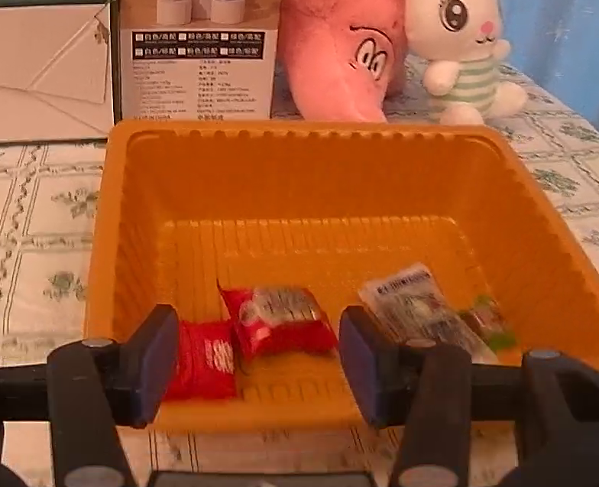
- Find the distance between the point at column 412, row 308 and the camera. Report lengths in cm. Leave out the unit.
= 32.6
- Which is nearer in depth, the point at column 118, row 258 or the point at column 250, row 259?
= point at column 118, row 258
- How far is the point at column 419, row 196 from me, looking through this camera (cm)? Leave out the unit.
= 41.1
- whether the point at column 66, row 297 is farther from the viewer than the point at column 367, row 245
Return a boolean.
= false
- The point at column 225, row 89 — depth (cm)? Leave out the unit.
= 48.0
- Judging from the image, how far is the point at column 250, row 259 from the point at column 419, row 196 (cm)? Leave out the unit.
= 13.4
